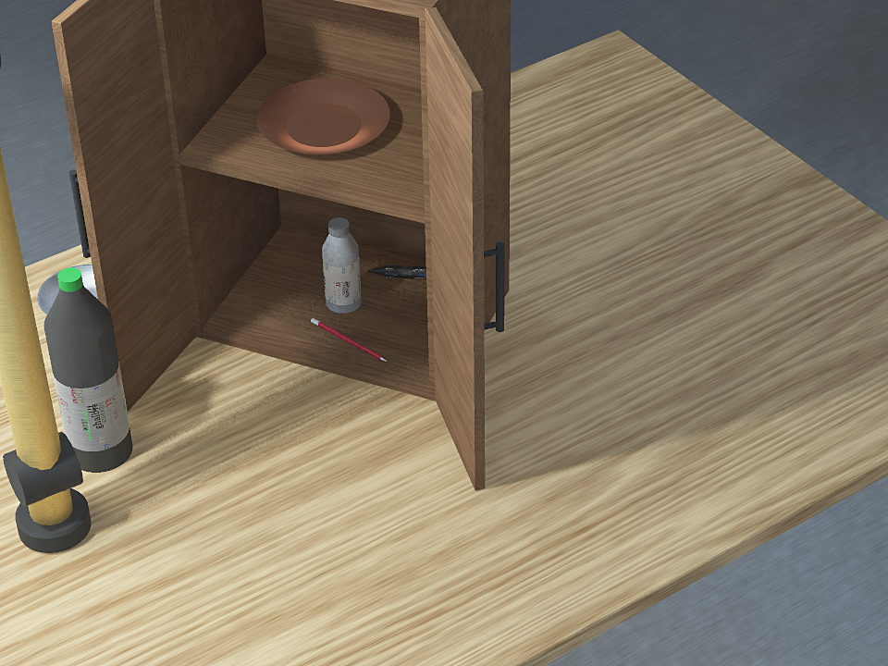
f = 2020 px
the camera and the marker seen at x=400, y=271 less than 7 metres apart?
yes

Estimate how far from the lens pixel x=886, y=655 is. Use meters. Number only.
3.47

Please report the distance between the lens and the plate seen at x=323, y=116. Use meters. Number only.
2.80

